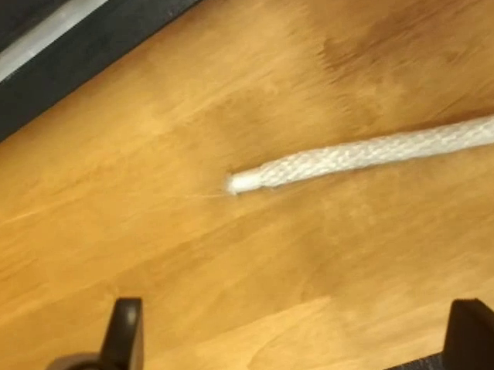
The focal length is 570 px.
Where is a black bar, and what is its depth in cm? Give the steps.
Pixel: (154, 1)
Endpoints: (35, 57), (63, 96)
Size in the image = sqrt((63 - 35)^2 + (96 - 57)^2) = 48 px
Physical size ≈ 2.7 cm
Distance from the camera = focal length * physical size / size in the image = 570 * 2.7 / 48 = 32.1 cm
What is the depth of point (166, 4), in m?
0.303
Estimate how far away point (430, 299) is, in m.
0.384
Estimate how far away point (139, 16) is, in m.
0.308
